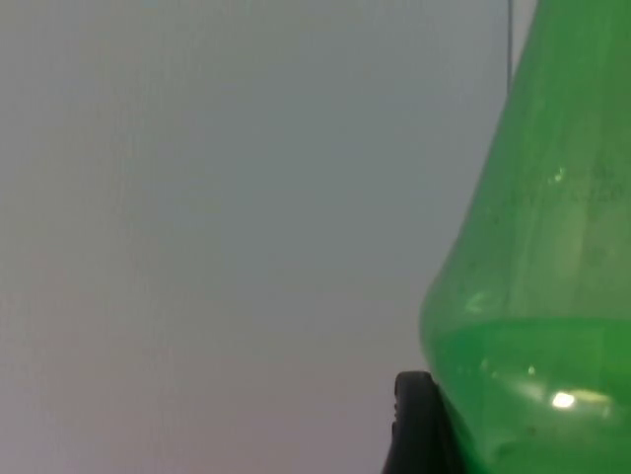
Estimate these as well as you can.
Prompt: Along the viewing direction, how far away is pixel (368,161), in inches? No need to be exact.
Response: approximately 10 in

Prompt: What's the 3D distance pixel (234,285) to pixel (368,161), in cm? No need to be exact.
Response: approximately 8 cm

